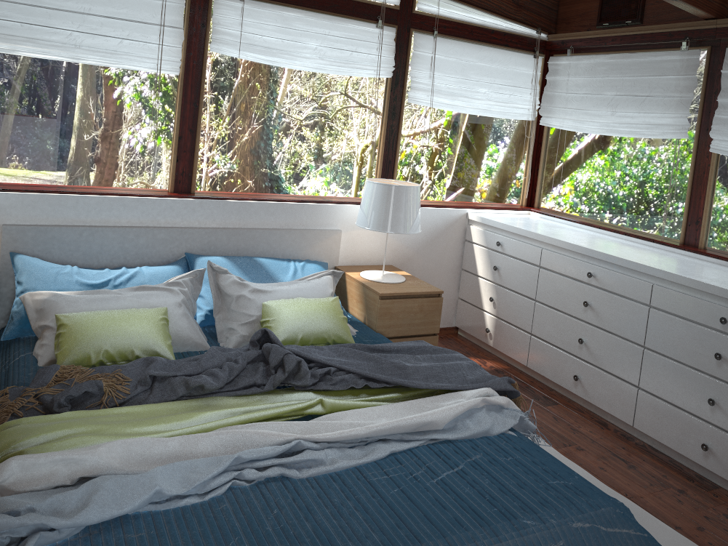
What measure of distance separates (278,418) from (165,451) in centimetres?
46

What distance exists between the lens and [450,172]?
4.53 metres

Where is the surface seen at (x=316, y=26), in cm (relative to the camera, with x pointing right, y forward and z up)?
(-30, 374, 152)

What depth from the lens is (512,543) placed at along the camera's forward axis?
2006 millimetres

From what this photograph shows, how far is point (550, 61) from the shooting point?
15.0 feet

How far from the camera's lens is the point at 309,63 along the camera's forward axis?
3788mm

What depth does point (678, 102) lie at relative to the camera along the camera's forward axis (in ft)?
12.0

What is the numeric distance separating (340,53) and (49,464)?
2.81 meters

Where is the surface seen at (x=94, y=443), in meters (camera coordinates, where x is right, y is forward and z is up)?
(-0.82, 2.05, -0.51)

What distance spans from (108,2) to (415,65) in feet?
6.43

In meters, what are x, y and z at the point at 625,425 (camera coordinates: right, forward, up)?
(1.36, 3.48, -0.78)

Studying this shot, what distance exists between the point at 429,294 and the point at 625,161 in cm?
166

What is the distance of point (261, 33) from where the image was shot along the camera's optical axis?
359 centimetres

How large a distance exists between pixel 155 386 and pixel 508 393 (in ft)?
4.77

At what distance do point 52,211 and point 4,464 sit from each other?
1.73m

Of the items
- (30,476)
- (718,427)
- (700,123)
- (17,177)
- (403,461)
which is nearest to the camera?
(30,476)

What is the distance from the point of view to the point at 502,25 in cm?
438

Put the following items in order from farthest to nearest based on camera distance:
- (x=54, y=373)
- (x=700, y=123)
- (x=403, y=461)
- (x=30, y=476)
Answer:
1. (x=700, y=123)
2. (x=54, y=373)
3. (x=403, y=461)
4. (x=30, y=476)

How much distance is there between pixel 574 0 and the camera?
14.8 ft

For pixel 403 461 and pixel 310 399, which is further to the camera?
pixel 310 399

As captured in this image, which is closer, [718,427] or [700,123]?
[718,427]

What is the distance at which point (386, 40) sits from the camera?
3.99 metres

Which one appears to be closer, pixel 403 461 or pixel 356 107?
pixel 403 461
